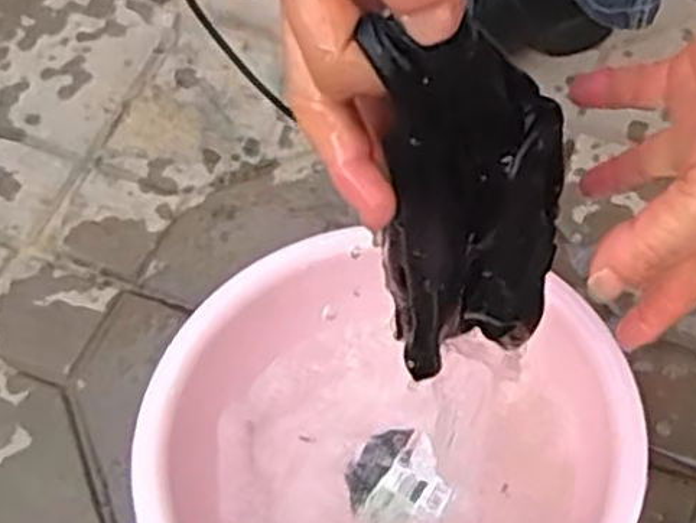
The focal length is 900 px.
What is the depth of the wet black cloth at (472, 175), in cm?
31.8
